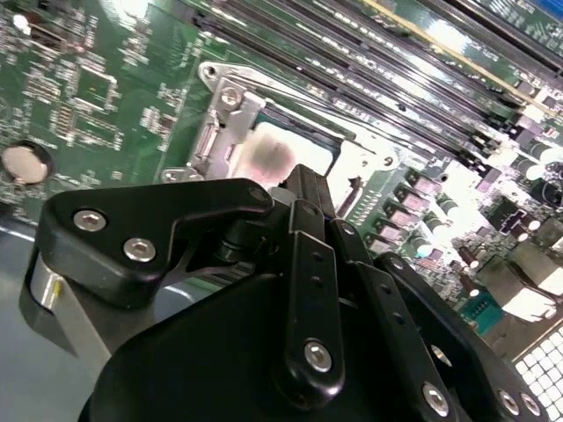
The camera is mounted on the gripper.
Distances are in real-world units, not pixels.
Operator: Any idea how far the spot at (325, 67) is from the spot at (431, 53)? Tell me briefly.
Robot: Around 4.6 cm.
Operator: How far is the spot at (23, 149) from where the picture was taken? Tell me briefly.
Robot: The camera is 16.5 cm from the spot at (23, 149).
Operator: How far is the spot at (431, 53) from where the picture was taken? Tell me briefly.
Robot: Somewhere near 14.8 cm.
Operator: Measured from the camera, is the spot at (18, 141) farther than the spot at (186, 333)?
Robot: Yes.
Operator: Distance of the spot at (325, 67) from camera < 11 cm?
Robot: No.
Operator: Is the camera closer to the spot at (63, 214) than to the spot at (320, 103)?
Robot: Yes.
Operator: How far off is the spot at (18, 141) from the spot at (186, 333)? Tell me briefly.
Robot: That's roughly 16.1 cm.
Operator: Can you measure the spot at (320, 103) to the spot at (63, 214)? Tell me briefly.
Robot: The distance is about 11.9 cm.
